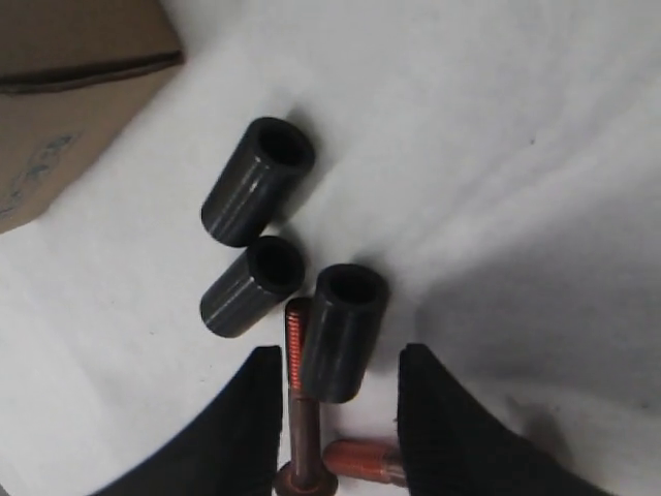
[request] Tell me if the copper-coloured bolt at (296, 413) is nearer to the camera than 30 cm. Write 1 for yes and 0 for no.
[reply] 1
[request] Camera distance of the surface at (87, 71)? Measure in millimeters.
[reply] Roughly 116 mm.
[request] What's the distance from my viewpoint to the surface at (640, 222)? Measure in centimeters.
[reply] Its depth is about 8.8 cm.
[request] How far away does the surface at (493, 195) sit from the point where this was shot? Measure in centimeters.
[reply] 10.2 cm.
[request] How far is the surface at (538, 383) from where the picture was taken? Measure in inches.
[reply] 4.3 in.
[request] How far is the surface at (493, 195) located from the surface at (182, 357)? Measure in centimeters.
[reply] Around 15.2 cm, point to point.
